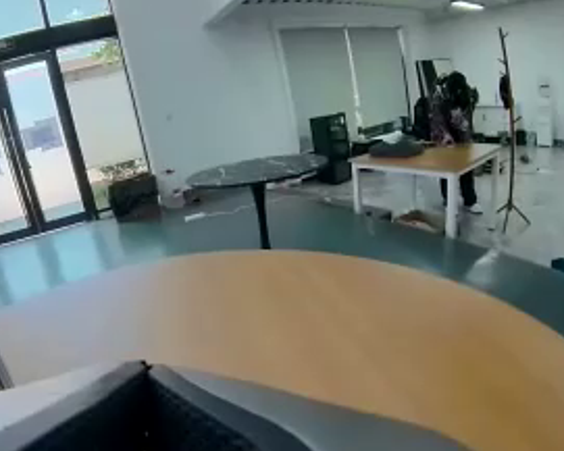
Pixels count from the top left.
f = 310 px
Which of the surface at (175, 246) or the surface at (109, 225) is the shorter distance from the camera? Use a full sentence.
Depth-wise, of the surface at (175, 246) and the surface at (109, 225), the nearer is the surface at (175, 246).

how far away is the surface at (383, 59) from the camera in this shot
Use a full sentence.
From the lens, the surface at (383, 59) is about 565 centimetres away.

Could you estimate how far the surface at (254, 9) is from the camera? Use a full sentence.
The distance from the camera to the surface at (254, 9) comes out to 396 centimetres.

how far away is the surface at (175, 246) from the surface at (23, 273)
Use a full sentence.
The surface at (23, 273) and the surface at (175, 246) sit about 147 centimetres from each other.

